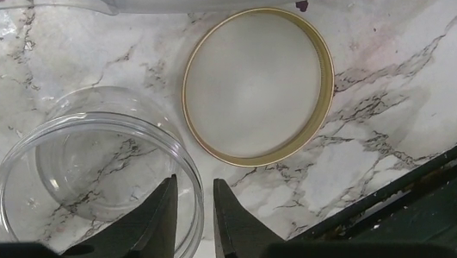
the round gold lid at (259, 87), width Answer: 8.6 cm
